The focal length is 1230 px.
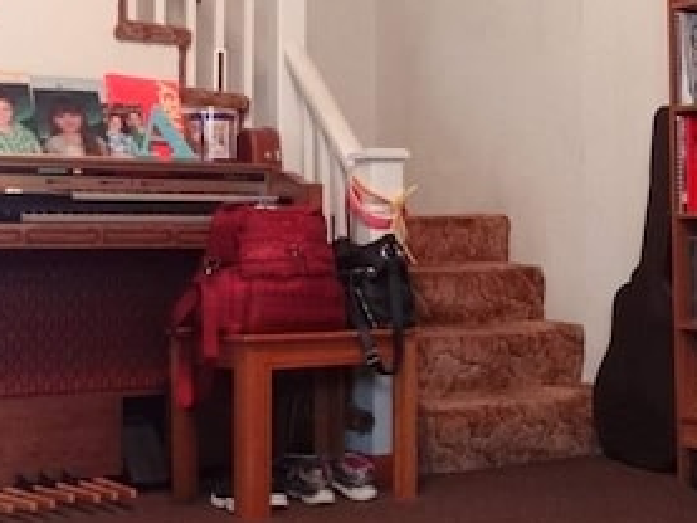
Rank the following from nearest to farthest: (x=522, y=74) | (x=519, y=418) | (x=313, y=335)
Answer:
(x=313, y=335) < (x=519, y=418) < (x=522, y=74)

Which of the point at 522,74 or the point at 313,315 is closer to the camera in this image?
the point at 313,315

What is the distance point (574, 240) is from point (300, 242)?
1420 mm

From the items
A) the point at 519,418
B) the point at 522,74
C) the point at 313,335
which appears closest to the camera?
the point at 313,335

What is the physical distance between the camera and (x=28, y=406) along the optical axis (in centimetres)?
361

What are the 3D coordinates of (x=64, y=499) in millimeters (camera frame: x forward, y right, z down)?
(3403, -764, 636)

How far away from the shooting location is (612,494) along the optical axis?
135 inches

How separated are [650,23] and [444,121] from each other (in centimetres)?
127

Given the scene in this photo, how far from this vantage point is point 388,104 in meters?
5.46

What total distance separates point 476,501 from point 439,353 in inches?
29.1

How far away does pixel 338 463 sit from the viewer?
11.4 ft

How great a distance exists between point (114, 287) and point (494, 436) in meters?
1.24

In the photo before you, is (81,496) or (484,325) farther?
(484,325)

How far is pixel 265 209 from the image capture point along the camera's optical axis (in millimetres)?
3305

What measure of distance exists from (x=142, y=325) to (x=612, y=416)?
1.48 metres

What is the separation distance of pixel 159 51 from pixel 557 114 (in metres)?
1.45

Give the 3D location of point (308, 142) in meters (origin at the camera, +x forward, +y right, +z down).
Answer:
(4.10, -0.13, -0.40)

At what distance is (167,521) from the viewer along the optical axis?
3203 mm

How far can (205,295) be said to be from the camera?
325 centimetres

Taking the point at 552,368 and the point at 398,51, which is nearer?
the point at 552,368

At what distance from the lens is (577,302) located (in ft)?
14.3

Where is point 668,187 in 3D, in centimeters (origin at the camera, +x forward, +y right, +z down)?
(376, 98, -23)

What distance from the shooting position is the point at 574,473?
3.70m
